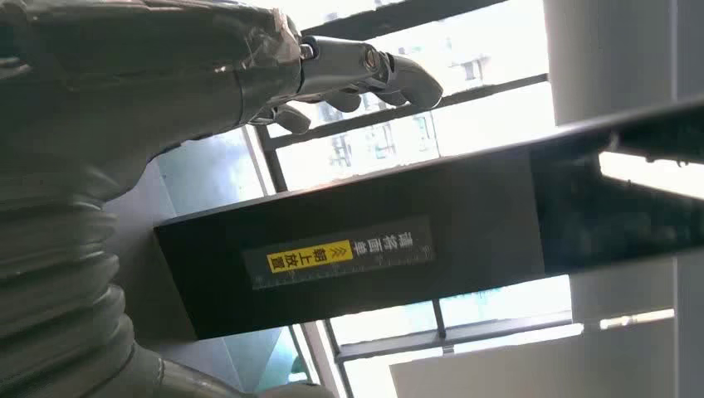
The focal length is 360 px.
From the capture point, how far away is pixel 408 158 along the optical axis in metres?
1.61
